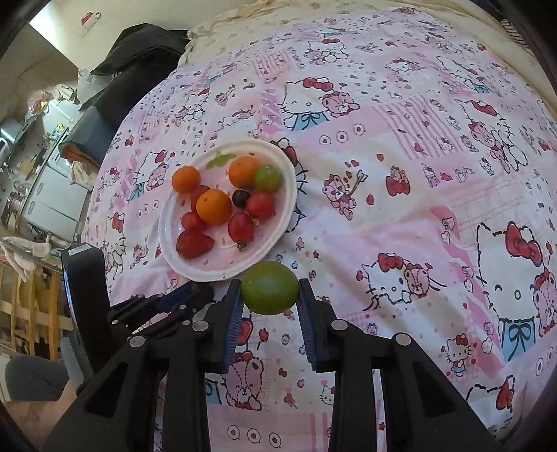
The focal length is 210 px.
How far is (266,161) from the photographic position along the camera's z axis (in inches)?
10.45

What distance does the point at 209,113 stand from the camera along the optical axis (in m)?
0.38

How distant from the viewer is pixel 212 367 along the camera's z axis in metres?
0.06

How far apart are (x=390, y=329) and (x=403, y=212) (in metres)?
0.11

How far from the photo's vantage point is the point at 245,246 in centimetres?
24.2

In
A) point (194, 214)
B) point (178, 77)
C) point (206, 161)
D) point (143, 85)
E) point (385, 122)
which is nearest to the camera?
point (385, 122)

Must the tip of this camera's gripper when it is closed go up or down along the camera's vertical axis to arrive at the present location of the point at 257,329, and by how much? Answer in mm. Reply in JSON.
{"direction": "down", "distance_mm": 59}

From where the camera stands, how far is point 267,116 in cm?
28.4

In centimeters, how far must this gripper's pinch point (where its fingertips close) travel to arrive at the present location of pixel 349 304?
8.0

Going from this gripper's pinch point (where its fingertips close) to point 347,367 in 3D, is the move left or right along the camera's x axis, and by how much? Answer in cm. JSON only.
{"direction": "right", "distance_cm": 2.4}

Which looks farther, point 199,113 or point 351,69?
point 199,113

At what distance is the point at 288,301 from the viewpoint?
10.6 cm

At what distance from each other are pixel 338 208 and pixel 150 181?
1.039 ft

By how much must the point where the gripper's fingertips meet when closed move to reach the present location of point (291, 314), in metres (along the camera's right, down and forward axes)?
(0.019, 0.041, 0.059)

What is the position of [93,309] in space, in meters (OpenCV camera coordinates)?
(-0.108, 0.048, 0.091)

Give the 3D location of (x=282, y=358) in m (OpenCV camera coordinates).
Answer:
(0.011, 0.114, 0.167)

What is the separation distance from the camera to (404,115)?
19.5 centimetres

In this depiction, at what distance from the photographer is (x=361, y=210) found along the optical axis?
0.647ft

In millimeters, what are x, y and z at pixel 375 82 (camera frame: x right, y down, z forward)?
(160, -225, 237)

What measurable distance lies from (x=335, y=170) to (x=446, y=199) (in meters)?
0.12

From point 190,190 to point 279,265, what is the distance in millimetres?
213

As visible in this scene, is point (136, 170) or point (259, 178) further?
point (136, 170)

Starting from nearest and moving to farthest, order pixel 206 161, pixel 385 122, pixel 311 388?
pixel 311 388 → pixel 385 122 → pixel 206 161

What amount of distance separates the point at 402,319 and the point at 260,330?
131 mm

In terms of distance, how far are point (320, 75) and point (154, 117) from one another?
1.402 feet

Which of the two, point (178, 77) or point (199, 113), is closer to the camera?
point (199, 113)

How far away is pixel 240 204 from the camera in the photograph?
253 millimetres
